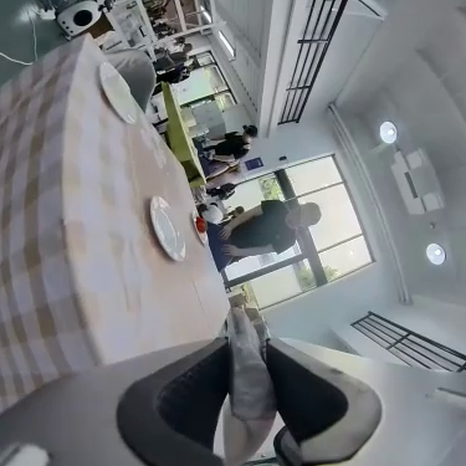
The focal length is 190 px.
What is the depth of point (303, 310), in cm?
438.3
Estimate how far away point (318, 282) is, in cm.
452.6
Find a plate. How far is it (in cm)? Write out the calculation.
Position in the image: (160, 213)
Endpoints: (153, 198), (180, 260)
Span in pixels = √((180 - 153)² + (260 - 198)²) = 68 px
True span ≈ 13.9 cm
Depth = focal length · true span / span in pixels = 190 · 13.9 / 68 = 38.8 cm
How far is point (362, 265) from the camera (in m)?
4.504
